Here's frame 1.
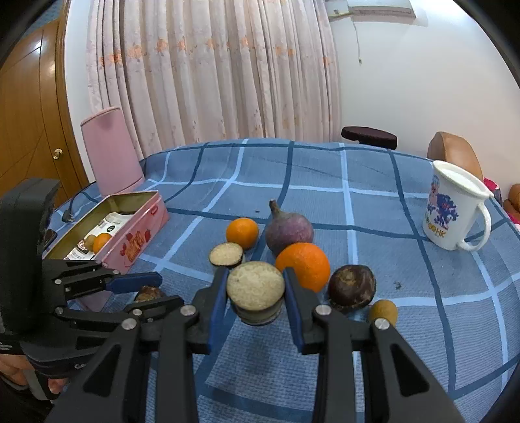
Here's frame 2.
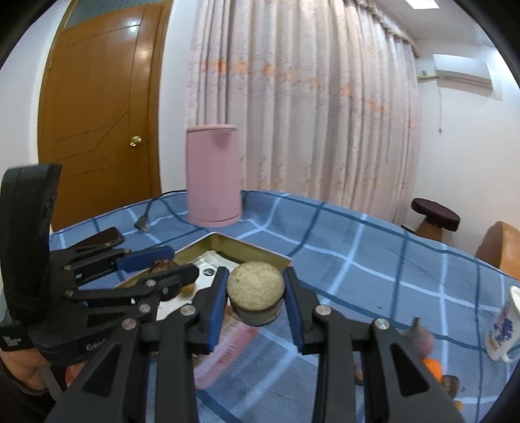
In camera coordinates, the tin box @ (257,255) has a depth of 30.1 centimetres.
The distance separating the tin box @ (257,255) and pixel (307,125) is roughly 113.2 centimetres.
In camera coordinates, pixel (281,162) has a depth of 119.0 centimetres.
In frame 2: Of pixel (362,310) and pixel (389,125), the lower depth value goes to pixel (362,310).
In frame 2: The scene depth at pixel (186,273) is 15.0 centimetres.
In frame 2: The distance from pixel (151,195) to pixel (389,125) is 213.1 centimetres.
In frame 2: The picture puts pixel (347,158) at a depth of 134.6 centimetres.
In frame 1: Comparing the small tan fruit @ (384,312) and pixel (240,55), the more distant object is pixel (240,55).
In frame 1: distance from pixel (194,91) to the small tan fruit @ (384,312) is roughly 136.6 centimetres
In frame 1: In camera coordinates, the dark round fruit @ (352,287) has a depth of 13.9 centimetres.
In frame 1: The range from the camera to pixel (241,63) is 106.5 centimetres.
